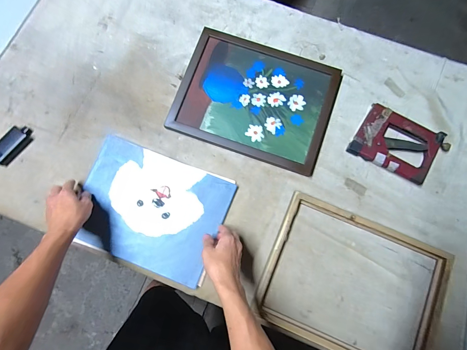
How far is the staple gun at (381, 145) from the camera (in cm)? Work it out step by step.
Endpoints: (368, 111), (449, 149)
Physical size ≈ 19.5 cm
Size in pixels = sqrt((449 - 368)^2 + (149 - 111)^2) = 89 px
Focal length ≈ 270 px
Depth = focal length * physical size / size in pixels = 270 * 19.5 / 89 = 59.2 cm
